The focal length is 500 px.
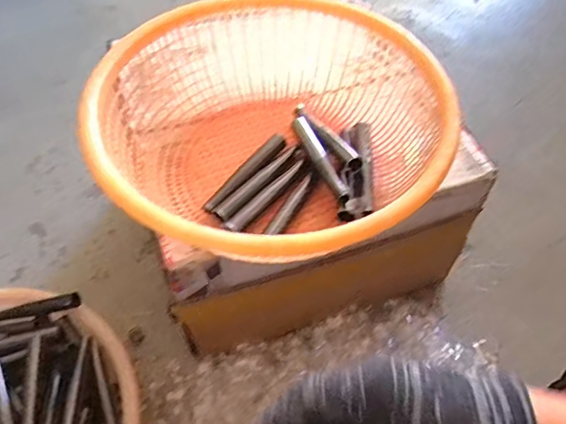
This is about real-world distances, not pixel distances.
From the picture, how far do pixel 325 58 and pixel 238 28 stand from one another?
126 mm

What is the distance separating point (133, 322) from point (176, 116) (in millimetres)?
369

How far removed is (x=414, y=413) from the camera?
9.72 inches

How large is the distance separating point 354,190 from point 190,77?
0.279 meters

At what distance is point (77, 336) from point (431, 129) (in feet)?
1.802

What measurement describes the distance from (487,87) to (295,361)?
805mm

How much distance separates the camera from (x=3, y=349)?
66.0 cm

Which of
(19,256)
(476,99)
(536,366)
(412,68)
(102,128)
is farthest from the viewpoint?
(476,99)

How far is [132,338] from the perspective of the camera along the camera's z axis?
2.709 feet

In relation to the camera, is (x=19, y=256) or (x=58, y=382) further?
(x=19, y=256)

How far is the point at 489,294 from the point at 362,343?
11.31 inches

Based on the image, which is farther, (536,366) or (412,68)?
(536,366)

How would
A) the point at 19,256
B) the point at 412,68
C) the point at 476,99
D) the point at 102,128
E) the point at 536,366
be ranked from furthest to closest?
the point at 476,99, the point at 19,256, the point at 536,366, the point at 412,68, the point at 102,128

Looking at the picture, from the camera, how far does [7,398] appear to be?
0.620 meters

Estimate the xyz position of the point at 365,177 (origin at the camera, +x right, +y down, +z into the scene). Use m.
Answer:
(0.103, -0.043, 0.623)

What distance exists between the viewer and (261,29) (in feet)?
2.267

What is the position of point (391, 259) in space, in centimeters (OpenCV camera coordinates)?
(23.7, 10.5, 109.2)

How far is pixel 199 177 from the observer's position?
649 mm

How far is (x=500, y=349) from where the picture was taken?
81.3cm

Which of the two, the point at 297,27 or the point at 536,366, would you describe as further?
the point at 536,366

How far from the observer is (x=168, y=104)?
683 millimetres

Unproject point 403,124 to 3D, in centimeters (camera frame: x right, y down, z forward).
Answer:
(15.6, -11.4, 64.6)

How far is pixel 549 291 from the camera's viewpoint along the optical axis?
2.802ft
